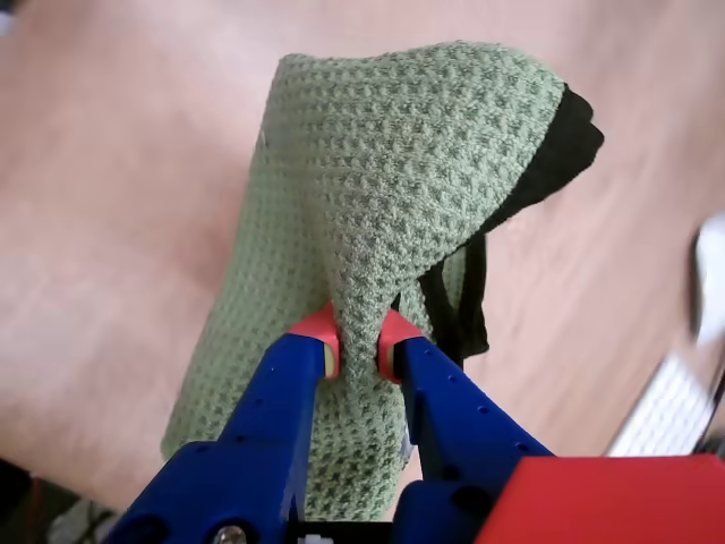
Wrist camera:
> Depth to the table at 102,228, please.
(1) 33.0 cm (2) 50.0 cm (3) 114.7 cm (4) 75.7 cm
1
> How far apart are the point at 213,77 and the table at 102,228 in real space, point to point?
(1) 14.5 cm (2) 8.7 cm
2
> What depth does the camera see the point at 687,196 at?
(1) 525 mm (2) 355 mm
1
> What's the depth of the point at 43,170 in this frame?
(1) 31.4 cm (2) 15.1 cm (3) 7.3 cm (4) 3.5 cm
1
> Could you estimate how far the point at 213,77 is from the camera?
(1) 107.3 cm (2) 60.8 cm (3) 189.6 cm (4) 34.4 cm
4
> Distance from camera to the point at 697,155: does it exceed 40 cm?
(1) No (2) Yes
2
